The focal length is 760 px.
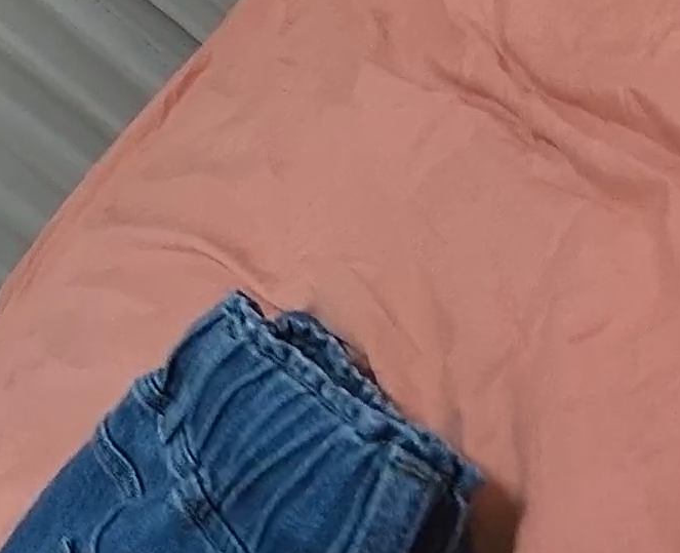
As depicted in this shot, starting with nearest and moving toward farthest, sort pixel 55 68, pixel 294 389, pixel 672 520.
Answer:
1. pixel 672 520
2. pixel 294 389
3. pixel 55 68

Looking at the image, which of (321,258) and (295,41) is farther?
(295,41)

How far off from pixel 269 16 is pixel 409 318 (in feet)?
2.06

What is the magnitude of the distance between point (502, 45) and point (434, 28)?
9.7cm

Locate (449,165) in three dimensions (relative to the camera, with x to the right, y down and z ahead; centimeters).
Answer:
(5.5, -5.7, 37.9)

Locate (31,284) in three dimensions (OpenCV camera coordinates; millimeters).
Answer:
(-427, 1, 996)

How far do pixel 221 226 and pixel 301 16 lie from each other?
0.988ft

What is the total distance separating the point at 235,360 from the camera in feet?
0.89

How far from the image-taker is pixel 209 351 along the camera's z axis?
0.28 meters

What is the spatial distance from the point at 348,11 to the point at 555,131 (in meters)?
0.39

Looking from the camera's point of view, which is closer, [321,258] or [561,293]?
[561,293]

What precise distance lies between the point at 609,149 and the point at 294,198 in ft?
0.83

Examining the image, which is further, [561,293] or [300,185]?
[300,185]

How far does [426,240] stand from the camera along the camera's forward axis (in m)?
0.35

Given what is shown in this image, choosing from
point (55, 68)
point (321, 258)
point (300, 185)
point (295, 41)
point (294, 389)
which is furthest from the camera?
point (55, 68)

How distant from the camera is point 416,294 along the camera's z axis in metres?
0.33

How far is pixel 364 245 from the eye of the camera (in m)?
0.39

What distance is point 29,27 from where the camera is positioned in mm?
1400

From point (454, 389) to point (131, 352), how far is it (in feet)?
1.15

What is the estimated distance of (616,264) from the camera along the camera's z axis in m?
0.25

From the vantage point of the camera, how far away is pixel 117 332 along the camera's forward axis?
608mm

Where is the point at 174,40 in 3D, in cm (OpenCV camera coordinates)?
(-33.7, -49.3, 149.6)

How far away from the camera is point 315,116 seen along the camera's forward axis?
0.57m
